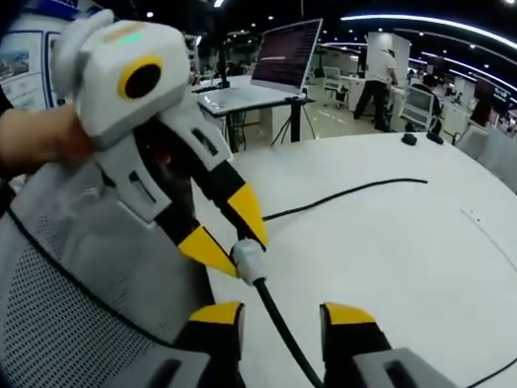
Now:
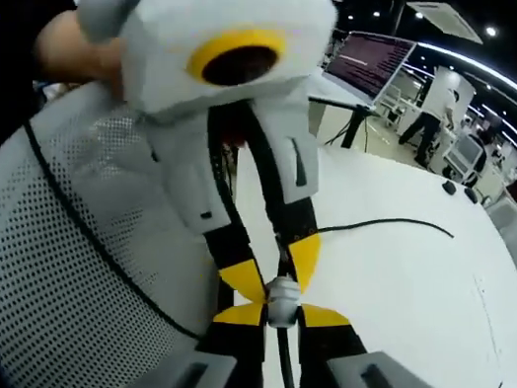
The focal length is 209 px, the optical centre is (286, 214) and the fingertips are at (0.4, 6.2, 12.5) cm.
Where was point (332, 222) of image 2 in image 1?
[291, 206]
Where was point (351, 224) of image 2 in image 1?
[312, 203]
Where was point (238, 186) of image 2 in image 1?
[195, 204]
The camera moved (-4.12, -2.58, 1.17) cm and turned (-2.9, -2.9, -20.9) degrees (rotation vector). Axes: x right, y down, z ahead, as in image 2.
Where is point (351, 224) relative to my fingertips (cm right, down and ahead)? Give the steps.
In image 1: (312, 203)
Lens distortion: too large to triangulate
Depth ≈ 36.1 cm
Right of the camera ≈ 11.8 cm
Down from the camera ≈ 1.9 cm
Offset = (right, down, depth) - fingertips = (11.8, 1.9, 36.1) - (0.4, 6.2, 12.5) = (11.4, -4.3, 23.6) cm
Between the fingers? no
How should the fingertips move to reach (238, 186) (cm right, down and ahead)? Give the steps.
In image 1: (195, 204)
Lens distortion: too large to triangulate
Depth ≈ 35.5 cm
Right of the camera ≈ -8.3 cm
Down from the camera ≈ -4.9 cm
Offset = (right, down, depth) - fingertips = (-8.3, -4.9, 35.5) - (0.4, 6.2, 12.5) = (-8.7, -11.1, 23.0) cm
Between the fingers? no
